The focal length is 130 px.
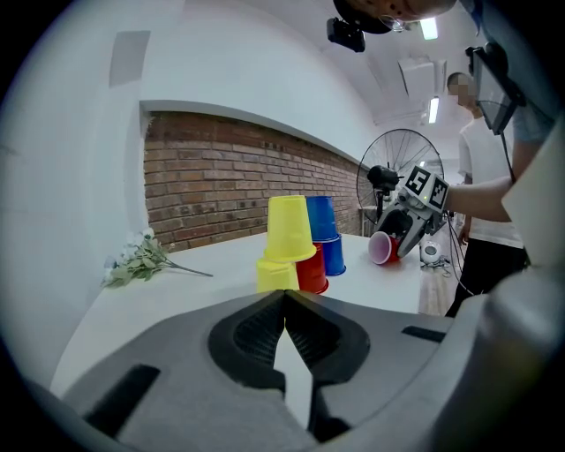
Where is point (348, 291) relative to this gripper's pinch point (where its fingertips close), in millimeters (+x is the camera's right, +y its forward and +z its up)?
(99, 83, -54)

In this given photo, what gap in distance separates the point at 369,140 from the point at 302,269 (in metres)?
2.914

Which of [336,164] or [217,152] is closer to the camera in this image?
[217,152]

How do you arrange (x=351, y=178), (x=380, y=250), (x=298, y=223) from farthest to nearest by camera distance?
1. (x=351, y=178)
2. (x=380, y=250)
3. (x=298, y=223)

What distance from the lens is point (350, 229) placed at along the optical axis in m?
1.816

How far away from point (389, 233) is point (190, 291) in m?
0.477

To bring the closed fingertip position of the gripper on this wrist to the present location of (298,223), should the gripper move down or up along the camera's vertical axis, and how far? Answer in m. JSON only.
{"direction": "up", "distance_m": 0.056}

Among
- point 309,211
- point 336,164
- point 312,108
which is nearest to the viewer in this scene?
point 309,211

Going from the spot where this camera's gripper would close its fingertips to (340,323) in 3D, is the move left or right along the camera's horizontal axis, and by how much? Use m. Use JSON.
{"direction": "right", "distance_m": 0.021}

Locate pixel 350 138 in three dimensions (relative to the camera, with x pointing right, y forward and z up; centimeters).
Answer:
(87.1, 141.5, 113.0)

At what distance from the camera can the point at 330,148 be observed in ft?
3.963

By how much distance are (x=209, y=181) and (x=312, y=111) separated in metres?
0.998

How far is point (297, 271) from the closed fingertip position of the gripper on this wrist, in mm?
89

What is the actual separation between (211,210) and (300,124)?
0.860 meters

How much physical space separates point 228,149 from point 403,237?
0.878 metres

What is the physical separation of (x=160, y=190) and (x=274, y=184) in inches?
27.34

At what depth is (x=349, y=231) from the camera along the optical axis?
1.799 meters

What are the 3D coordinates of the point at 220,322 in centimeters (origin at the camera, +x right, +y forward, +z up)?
(-3.2, 5.6, -5.0)

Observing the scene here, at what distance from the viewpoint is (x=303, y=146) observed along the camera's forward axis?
3.523ft

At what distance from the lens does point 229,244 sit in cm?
49.0

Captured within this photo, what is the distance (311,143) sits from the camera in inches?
44.88

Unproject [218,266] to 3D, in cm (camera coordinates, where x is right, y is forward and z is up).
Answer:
(-16.4, 31.4, -10.2)

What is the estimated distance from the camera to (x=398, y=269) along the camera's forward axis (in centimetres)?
22.4

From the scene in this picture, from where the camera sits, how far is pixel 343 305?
75 mm

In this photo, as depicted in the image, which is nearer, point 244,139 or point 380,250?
point 380,250

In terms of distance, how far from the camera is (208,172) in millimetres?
637

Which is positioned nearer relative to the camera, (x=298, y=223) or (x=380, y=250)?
(x=298, y=223)
